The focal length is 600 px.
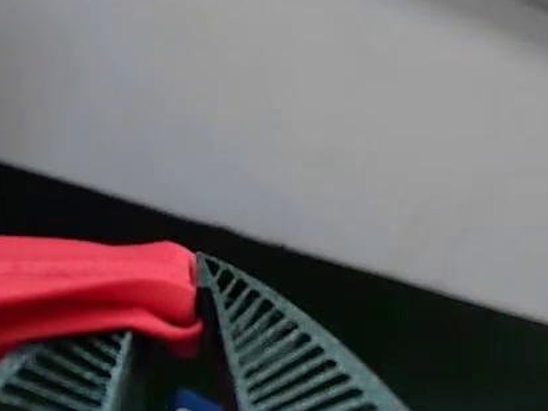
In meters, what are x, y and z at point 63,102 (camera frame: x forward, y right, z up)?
(0.405, -0.147, 0.071)

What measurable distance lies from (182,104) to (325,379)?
0.334 meters

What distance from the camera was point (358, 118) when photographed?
411 mm

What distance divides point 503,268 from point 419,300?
9.7 centimetres

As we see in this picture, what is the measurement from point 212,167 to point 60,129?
4.49 inches

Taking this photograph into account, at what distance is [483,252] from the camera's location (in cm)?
51.4

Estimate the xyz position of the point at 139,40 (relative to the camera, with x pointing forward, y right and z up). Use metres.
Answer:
(0.371, -0.085, 0.105)

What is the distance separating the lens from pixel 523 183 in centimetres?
45.5

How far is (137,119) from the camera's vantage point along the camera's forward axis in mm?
418

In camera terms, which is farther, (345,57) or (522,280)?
(522,280)

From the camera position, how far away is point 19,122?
1.353ft

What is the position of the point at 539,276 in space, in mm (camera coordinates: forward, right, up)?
(534, 226, -60)

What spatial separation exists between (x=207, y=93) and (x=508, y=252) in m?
0.288

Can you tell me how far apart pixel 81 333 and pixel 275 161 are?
13.45 inches

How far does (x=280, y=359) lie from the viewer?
0.328 ft

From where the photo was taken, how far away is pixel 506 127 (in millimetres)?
415

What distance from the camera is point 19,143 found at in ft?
1.386

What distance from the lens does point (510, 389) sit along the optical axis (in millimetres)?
455

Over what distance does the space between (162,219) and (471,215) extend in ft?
0.792
